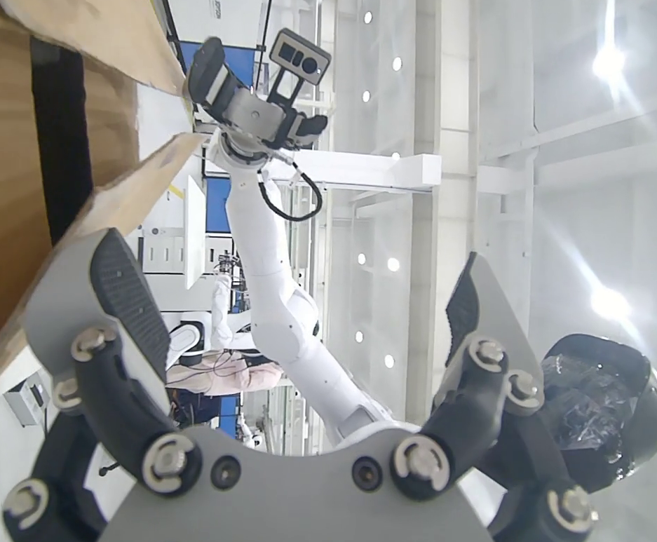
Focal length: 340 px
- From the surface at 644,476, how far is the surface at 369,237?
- 4.83 metres.
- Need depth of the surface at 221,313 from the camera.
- 2.02 metres.
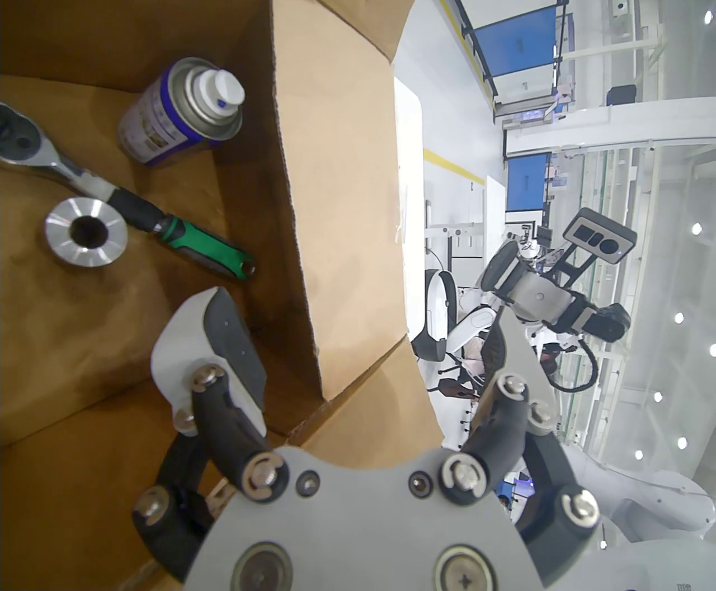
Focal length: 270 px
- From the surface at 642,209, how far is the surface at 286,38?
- 6.84 metres.
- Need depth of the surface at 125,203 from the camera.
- 0.17 metres.
